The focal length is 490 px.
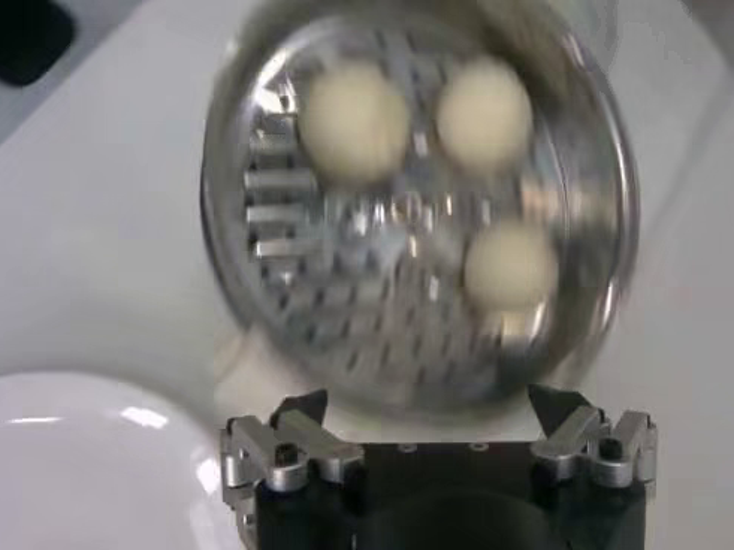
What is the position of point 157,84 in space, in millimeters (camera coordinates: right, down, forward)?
(-188, -172, 464)

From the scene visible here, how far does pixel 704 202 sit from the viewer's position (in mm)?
574

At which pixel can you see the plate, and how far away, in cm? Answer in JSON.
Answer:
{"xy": [48, 464], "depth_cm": 41.0}

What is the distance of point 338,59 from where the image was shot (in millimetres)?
356

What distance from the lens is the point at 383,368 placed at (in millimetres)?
357

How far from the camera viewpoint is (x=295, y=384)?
27.9 cm

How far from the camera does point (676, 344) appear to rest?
1.872 ft

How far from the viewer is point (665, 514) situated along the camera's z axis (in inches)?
21.95

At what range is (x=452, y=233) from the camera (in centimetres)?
37.3

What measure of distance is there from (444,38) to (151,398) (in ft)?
1.23

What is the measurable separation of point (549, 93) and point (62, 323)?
1.433 ft

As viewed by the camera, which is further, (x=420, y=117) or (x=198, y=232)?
(x=198, y=232)

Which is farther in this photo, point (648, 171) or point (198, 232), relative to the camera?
point (648, 171)

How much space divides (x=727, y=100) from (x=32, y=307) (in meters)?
0.86

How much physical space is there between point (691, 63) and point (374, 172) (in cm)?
60.4

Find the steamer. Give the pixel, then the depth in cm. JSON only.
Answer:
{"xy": [377, 254], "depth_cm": 35.7}

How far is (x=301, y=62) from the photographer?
345 mm

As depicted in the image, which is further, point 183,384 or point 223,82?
point 183,384

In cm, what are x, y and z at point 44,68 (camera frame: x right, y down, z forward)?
(-54.2, -34.8, 87.9)
